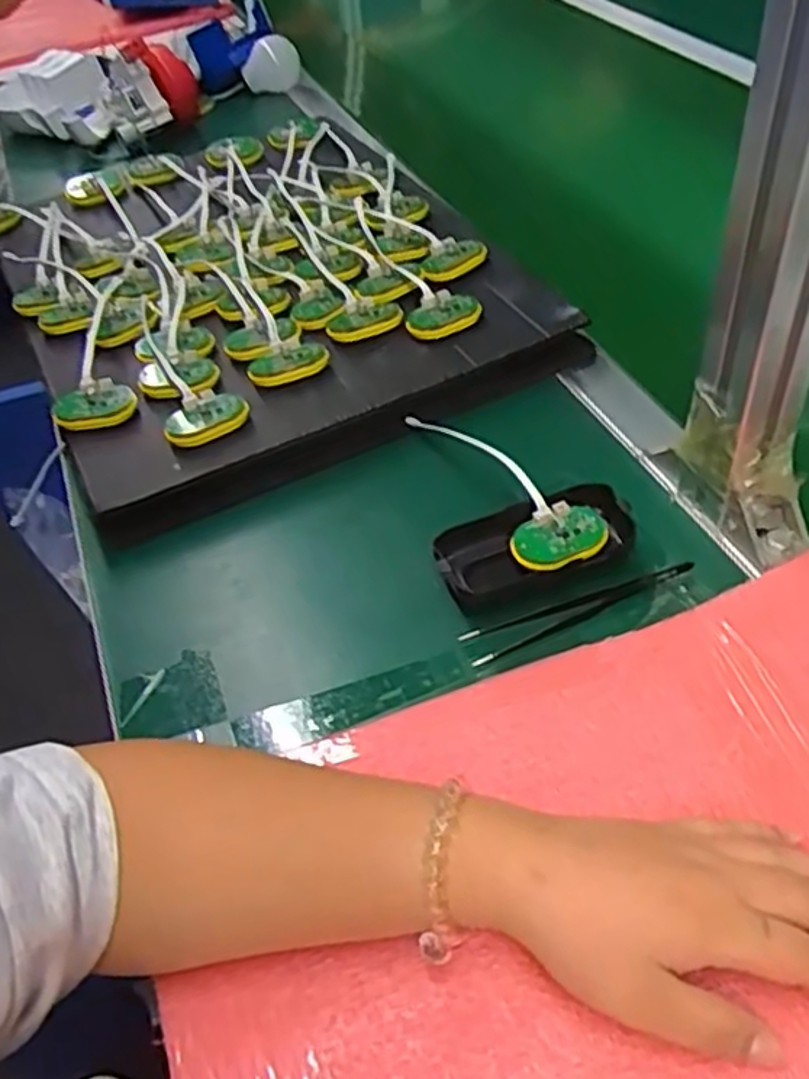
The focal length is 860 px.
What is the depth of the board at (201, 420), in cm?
56.2
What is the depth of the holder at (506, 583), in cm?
48.7
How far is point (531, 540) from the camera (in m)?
0.519
